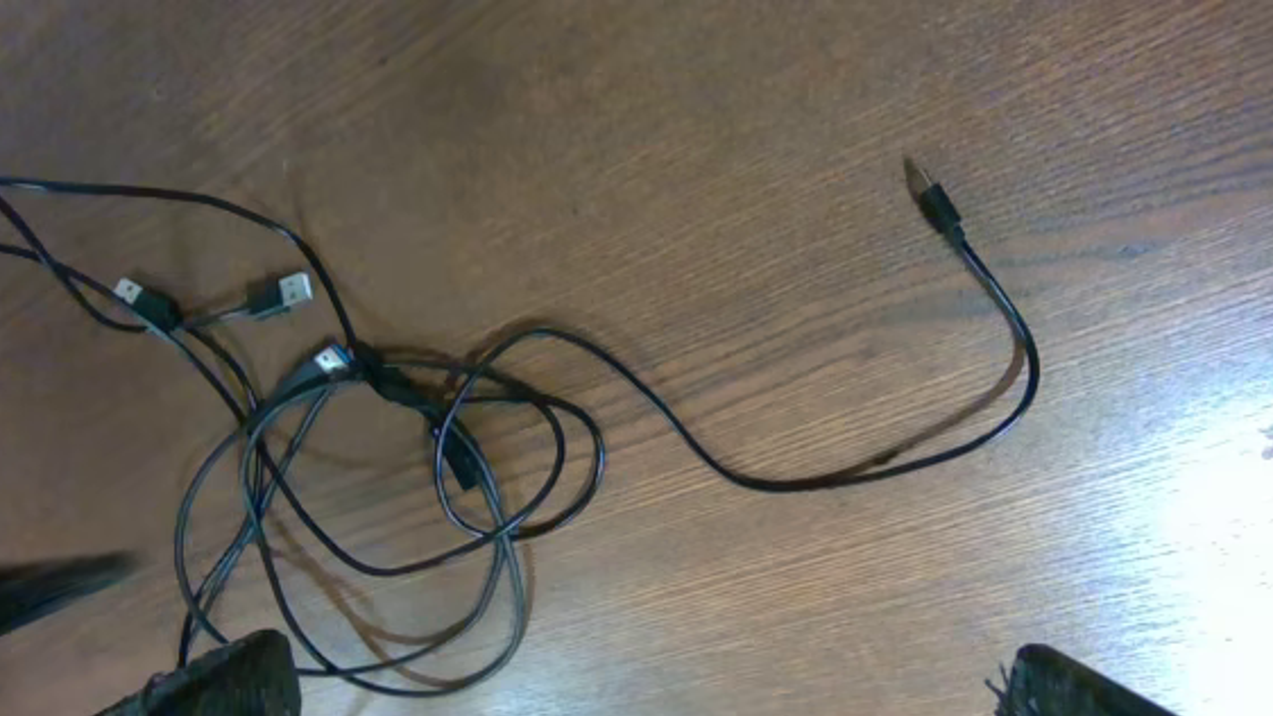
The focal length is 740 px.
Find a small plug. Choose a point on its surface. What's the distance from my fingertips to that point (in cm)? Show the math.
Where the fingertips would meet: pixel (655, 675), depth ≈ 9.5 cm
Small plug: pixel (152, 304), depth ≈ 35.2 cm
Forward = object depth - fingertip depth = 35.2 - 9.5 = 25.7 cm
Right of the fingertips ≈ -24.3 cm
Down from the fingertips ≈ -8.3 cm
Straight-line distance = sqrt(forward^2 + right^2 + down^2) = sqrt(25.7^2 + (-24.3)^2 + (-8.3)^2) = 36.3 cm
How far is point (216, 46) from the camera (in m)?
0.310
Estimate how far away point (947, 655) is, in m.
0.310
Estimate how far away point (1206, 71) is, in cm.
23.2
